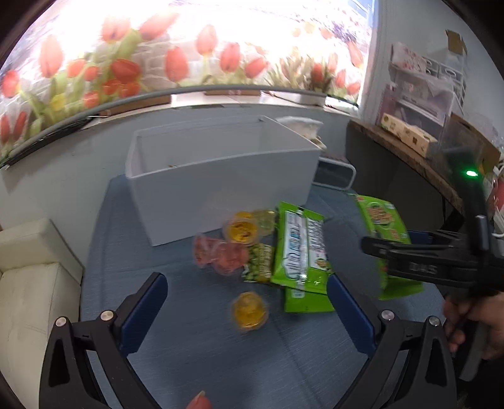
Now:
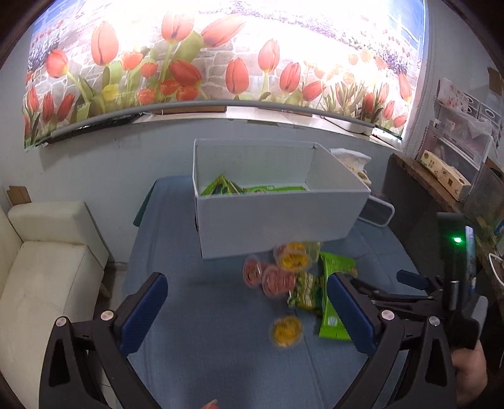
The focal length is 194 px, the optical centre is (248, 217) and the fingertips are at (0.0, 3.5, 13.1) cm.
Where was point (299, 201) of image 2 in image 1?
[243, 166]
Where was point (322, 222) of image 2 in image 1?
[272, 188]
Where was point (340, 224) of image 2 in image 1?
[294, 188]
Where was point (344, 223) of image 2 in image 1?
[298, 187]
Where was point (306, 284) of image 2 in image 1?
[263, 255]
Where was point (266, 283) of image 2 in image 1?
[217, 260]
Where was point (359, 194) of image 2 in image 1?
[308, 152]
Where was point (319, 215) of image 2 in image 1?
[266, 180]
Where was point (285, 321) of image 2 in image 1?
[245, 299]
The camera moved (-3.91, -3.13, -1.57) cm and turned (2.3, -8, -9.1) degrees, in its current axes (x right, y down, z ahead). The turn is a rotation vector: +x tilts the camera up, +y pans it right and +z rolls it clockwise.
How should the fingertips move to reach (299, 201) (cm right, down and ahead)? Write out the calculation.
Match in image 1: (243, 166)
Lens distortion: small
Without the rotation = (243, 166) rotated by (-2.3, 8, 9.1) degrees = (278, 176)
Parallax in y = 176 - 201 = -25 px
Pixels from centre = 176 - 217 = -41 px
Depth = (focal length · move down - pixels from centre · move ahead) / parallax = (194 · (-3.13) - (-41) · (-1.57)) / (-25) = (-607.22 - 64.37) / (-25) = -671.59 / (-25) = 26.9 cm
Right of the camera ≈ 7.2 cm
Down from the camera ≈ -2.3 cm
Offset = (right, down, depth) - fingertips = (7.2, -2.3, 26.9) - (0.0, 3.5, 13.1) = (7.2, -5.8, 13.8) cm
Between the fingers? no
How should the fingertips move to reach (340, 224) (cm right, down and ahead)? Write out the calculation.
Match in image 1: (294, 188)
Lens distortion: small
Without the rotation = (294, 188) rotated by (-2.3, 8, 9.1) degrees = (327, 205)
Parallax in y = 205 - 224 = -19 px
Pixels from centre = 205 - 217 = -12 px
Depth = (focal length · move down - pixels from centre · move ahead) / parallax = (194 · (-3.13) - (-12) · (-1.57)) / (-19) = (-607.22 - 18.84) / (-19) = -626.06 / (-19) = 33.0 cm
Right of the camera ≈ 17.0 cm
Down from the camera ≈ 1.3 cm
Offset = (right, down, depth) - fingertips = (17.0, 1.3, 33.0) - (0.0, 3.5, 13.1) = (17.0, -2.2, 19.9) cm
Between the fingers? no
